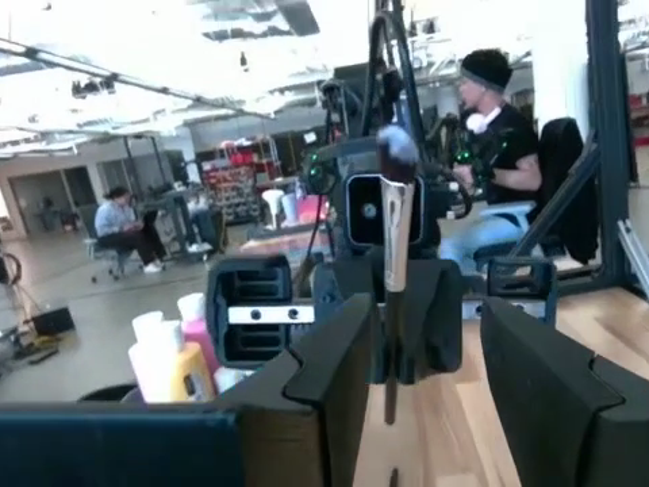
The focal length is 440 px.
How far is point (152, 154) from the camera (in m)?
4.88
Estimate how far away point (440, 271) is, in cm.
22.1
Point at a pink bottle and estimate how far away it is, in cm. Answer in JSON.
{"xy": [192, 303], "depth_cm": 46.8}
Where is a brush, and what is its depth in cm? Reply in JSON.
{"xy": [396, 148], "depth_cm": 10.5}
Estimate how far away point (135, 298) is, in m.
4.55
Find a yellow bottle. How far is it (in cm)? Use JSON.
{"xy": [168, 363], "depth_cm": 38.9}
